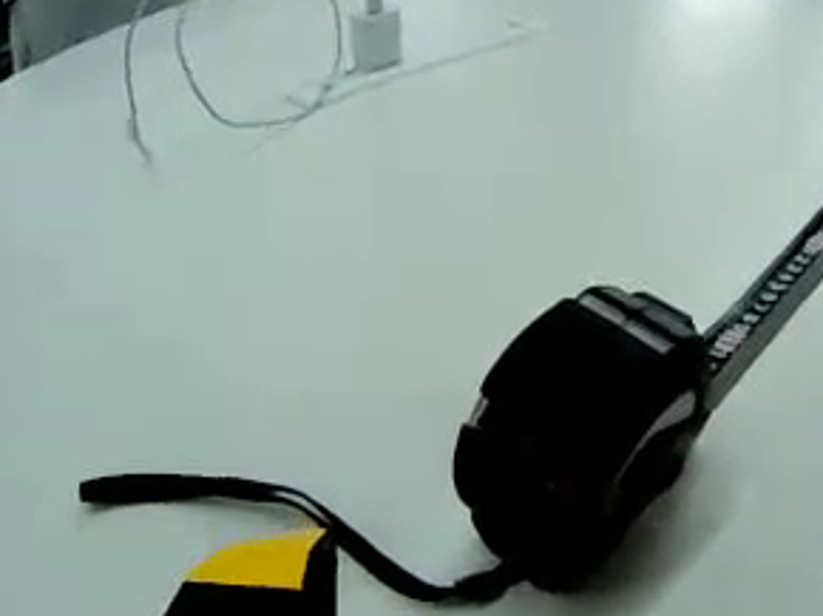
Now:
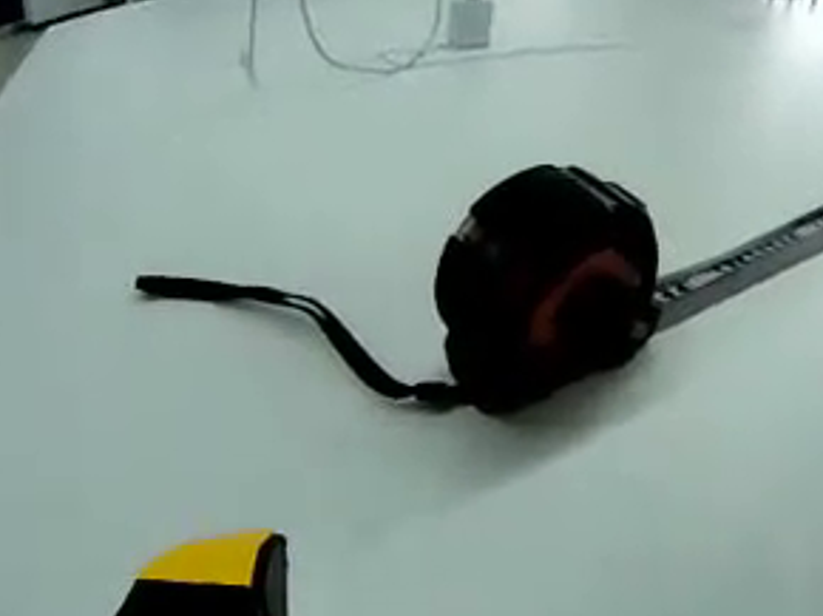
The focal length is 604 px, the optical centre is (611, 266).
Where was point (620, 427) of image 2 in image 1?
[690, 554]
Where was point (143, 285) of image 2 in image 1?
[89, 494]
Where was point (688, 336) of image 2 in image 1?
[732, 414]
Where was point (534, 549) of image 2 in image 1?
out of view
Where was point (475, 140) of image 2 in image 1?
[414, 192]
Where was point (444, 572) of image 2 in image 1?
out of view
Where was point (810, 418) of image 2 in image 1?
out of view
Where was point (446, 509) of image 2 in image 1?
out of view
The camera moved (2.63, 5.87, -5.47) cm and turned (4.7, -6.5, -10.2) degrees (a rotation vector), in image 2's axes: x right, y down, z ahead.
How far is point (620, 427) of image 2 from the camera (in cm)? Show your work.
Same point in image 1: (690, 554)
Lens distortion: too large to triangulate
Depth by eye ~ 24.0 cm
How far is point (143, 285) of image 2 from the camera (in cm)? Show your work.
Same point in image 1: (89, 494)
Lens distortion: too large to triangulate
Depth by eye ~ 23.6 cm
